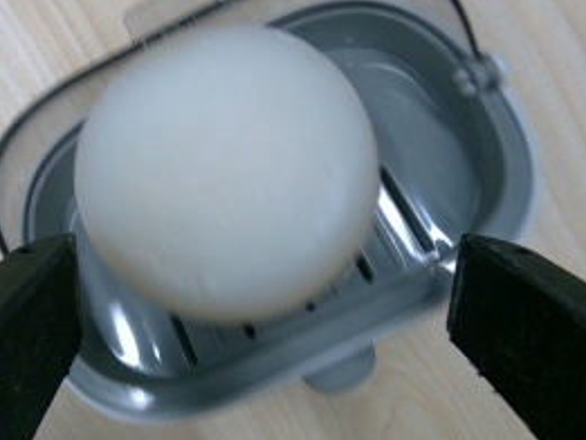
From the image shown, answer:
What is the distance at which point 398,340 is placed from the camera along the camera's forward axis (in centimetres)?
18.1

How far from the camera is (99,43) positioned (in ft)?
0.510

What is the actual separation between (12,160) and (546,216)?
0.186 meters

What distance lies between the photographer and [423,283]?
0.436 ft

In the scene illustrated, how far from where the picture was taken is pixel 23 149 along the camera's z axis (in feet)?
0.506

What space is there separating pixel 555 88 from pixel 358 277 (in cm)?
10.1

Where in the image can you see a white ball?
[225, 169]

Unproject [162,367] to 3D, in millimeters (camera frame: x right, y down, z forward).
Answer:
(-36, 41, 130)

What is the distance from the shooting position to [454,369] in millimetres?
186

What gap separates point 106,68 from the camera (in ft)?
0.514

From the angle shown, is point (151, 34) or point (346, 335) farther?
point (151, 34)

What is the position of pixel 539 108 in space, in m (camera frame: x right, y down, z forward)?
(0.083, -0.038, 0.180)

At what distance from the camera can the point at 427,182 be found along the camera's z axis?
145mm

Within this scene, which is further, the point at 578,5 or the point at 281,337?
the point at 578,5

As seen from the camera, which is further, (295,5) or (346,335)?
(295,5)

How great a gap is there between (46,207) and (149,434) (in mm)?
90

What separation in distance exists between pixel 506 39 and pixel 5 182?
6.92 inches

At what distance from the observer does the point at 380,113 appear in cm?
14.9

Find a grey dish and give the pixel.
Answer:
(468, 173)
